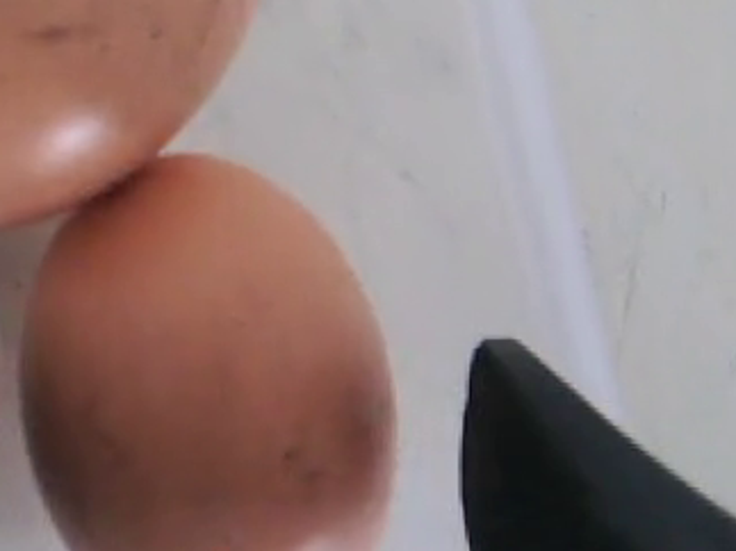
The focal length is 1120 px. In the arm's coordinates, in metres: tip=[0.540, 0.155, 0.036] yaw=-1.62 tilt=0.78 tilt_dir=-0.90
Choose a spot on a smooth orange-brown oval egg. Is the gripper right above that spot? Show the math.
Smooth orange-brown oval egg: at (206, 404)
Spot straight below the gripper: (239, 414)
Gap right in the picture ≈ -0.010 m
Gap up in the picture ≈ 0.003 m
Picture right, in the arm's axes = (cos(yaw), sin(yaw)) = (cos(-1.62), sin(-1.62)) = (-0.049, -0.999)
Picture up, in the arm's axes = (-sin(yaw), cos(yaw)) = (0.999, -0.049)
Move = gap right × picture right + gap up × picture up = -0.010 × (-0.049, -0.999) + 0.003 × (0.999, -0.049) = (0.003, 0.010) m
New position = tip + move = (0.540, 0.155) + (0.003, 0.010) = (0.543, 0.165) m
Length of the move = √(0.003² + 0.010²) = 0.010 m
Lined up (within 0.02 m)? 0.010 < 0.02, so yes
